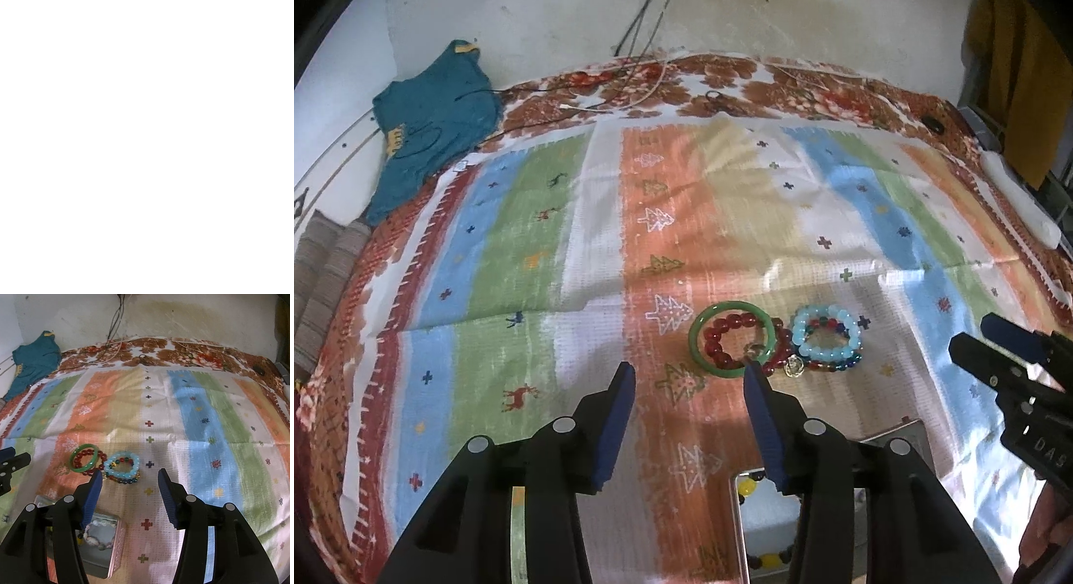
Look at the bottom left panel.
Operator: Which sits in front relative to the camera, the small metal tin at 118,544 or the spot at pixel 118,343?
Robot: the small metal tin at 118,544
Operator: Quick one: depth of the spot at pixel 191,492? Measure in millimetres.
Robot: about 224 mm
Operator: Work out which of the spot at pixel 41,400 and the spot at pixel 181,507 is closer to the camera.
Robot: the spot at pixel 181,507
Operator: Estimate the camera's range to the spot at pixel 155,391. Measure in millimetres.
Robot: about 419 mm
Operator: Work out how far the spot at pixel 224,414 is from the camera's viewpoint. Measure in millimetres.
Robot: about 356 mm
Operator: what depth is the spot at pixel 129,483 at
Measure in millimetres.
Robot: about 239 mm
